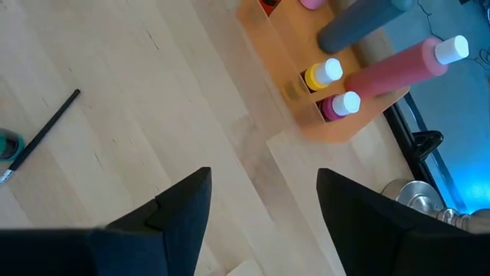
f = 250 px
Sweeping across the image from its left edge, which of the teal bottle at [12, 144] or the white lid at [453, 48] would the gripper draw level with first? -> the teal bottle
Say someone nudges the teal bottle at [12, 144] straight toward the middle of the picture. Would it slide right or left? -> right
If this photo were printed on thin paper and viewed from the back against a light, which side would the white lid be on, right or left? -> left
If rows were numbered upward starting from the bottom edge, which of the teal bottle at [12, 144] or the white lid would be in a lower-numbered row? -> the teal bottle
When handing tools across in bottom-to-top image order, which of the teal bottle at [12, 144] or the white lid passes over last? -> the white lid
